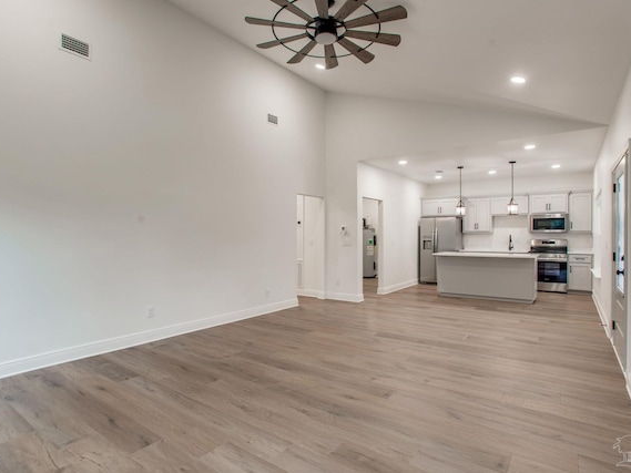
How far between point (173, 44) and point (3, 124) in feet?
7.11

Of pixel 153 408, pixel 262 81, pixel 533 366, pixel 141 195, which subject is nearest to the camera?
pixel 153 408

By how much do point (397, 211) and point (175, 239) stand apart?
543 cm

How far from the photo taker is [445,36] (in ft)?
11.9

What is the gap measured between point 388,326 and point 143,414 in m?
3.38

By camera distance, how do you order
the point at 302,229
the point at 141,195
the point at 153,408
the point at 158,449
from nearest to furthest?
the point at 158,449, the point at 153,408, the point at 141,195, the point at 302,229

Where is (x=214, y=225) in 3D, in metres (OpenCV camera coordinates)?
(-1.42, -0.16, 5.18)

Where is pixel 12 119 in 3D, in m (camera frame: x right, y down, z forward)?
(-2.78, -1.08, 3.41)

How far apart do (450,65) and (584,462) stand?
3968 millimetres

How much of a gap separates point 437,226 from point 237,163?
5.93m

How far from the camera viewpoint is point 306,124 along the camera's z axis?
682 centimetres

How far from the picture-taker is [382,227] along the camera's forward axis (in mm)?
7875

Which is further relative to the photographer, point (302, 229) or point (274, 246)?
point (302, 229)

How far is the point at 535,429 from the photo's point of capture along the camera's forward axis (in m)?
2.40

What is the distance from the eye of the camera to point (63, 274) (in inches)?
146

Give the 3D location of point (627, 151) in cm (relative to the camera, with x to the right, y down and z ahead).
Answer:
(269, -74, 313)

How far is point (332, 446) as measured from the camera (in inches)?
87.6

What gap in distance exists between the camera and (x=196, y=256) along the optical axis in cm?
496

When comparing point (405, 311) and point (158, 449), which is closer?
point (158, 449)

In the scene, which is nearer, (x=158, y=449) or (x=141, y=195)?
(x=158, y=449)

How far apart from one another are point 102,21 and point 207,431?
4224 mm

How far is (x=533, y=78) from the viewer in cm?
401

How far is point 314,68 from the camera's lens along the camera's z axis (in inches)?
236
